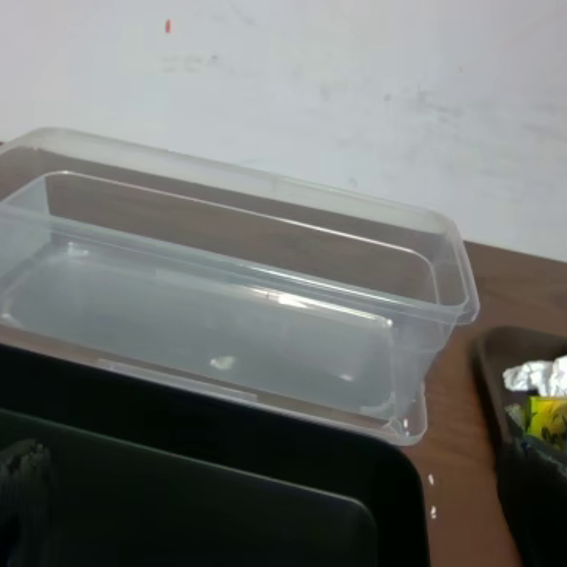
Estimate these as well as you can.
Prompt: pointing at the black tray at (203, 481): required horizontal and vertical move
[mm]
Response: left 37 millimetres; down 145 millimetres

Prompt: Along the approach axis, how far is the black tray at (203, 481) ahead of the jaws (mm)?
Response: 131 millimetres

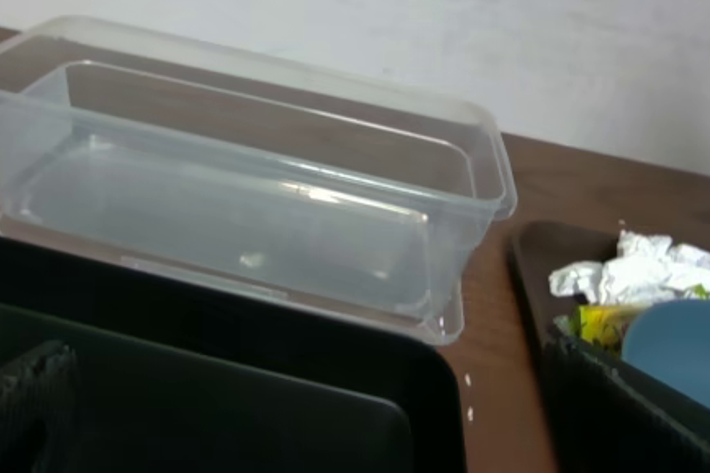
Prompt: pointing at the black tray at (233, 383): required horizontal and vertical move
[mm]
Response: left 38 millimetres; down 145 millimetres

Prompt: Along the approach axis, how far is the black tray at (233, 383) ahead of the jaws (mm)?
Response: 130 millimetres

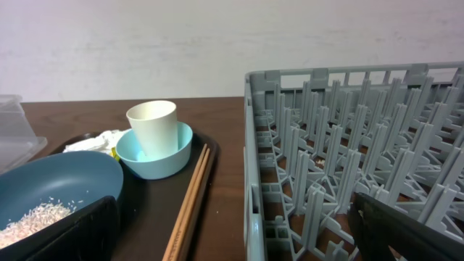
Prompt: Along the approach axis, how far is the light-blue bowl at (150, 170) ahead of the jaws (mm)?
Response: 210 millimetres

